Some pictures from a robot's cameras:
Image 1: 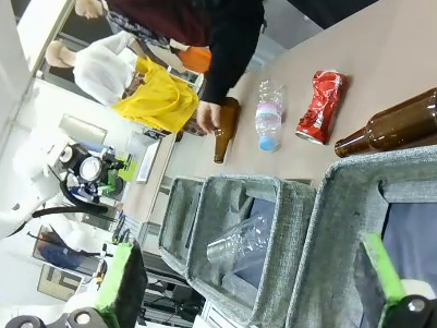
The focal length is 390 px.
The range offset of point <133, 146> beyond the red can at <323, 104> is 4813 millimeters.
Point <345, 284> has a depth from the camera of 458 millimeters.
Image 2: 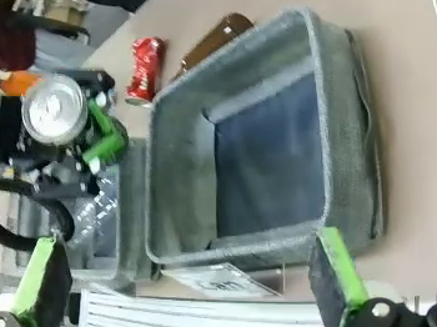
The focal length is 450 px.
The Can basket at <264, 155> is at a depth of 527 millimeters.
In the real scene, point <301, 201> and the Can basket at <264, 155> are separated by 84 millimeters, point to point.
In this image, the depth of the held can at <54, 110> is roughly 351 millimeters.
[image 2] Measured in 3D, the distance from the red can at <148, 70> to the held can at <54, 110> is 438 millimeters.
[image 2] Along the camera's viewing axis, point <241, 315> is 710 millimeters out.
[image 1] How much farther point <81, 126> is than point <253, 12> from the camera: 4955 millimeters.
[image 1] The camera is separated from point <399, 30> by 540 millimeters.
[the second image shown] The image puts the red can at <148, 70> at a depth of 772 millimeters.
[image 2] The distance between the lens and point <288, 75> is 507 millimeters.
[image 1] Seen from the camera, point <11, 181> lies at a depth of 5296 millimeters.
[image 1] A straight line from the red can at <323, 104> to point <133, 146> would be 5005 millimeters long.
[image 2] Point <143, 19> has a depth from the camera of 904 millimeters.
